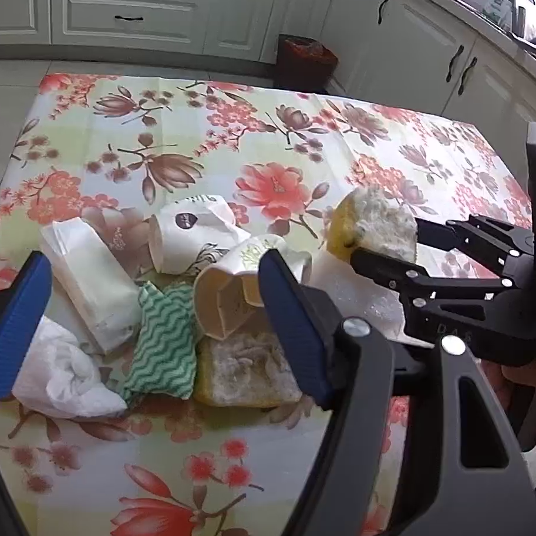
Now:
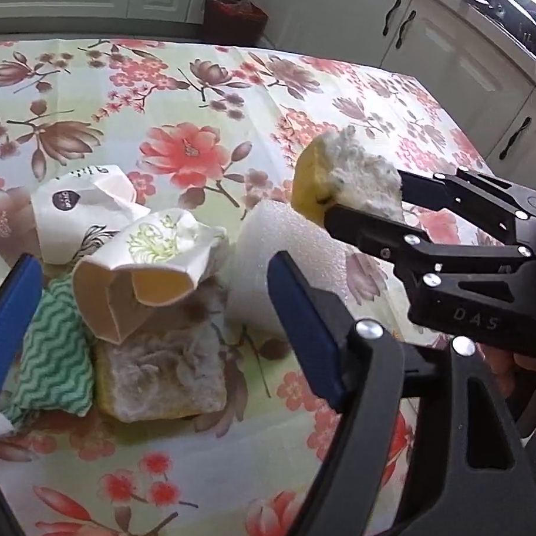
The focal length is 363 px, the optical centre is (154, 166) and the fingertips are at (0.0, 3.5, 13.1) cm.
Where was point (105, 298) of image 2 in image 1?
[216, 301]
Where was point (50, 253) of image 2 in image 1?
[170, 264]
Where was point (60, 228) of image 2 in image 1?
[180, 243]
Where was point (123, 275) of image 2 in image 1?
[235, 282]
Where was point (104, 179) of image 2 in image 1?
[213, 206]
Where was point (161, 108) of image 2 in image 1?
[253, 148]
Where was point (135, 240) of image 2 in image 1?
[245, 256]
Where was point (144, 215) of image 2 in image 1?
[247, 238]
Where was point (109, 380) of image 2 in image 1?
[211, 370]
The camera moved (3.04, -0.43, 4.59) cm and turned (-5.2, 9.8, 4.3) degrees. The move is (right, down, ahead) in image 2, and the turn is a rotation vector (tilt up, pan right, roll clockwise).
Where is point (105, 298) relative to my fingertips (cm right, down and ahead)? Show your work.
Same point in image 1: (216, 301)
Lens distortion: too large to triangulate
Depth by eye ≈ 16.1 cm
Right of the camera ≈ -2.3 cm
Down from the camera ≈ 6.2 cm
From the fingertips = (right, down, depth) − fingertips = (-2.3, 6.2, 16.1) − (0.0, 3.5, 13.1) = (-2.3, 2.7, 3.0) cm
Would closing now pinch that exact spot? no
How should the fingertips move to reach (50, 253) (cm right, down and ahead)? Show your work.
Same point in image 1: (170, 264)
Lens distortion: too large to triangulate
Depth by eye ≈ 18.6 cm
Right of the camera ≈ -5.6 cm
Down from the camera ≈ 4.7 cm
From the fingertips = (right, down, depth) − fingertips = (-5.6, 4.7, 18.6) − (0.0, 3.5, 13.1) = (-5.6, 1.2, 5.5) cm
Would closing now pinch that exact spot? no
